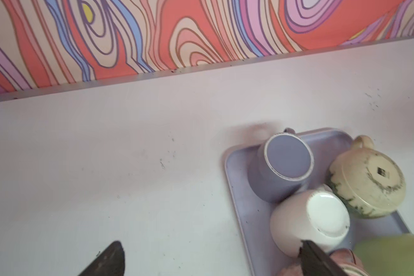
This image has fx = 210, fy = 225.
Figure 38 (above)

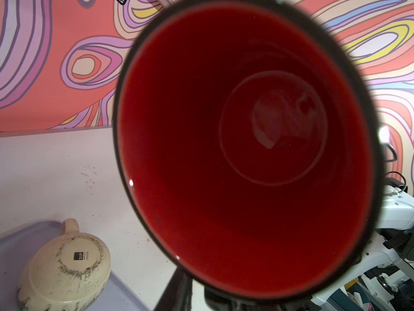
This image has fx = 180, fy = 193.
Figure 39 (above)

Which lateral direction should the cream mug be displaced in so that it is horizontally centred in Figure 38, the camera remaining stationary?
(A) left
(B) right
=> (A)
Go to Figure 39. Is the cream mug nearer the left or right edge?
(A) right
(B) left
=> (B)
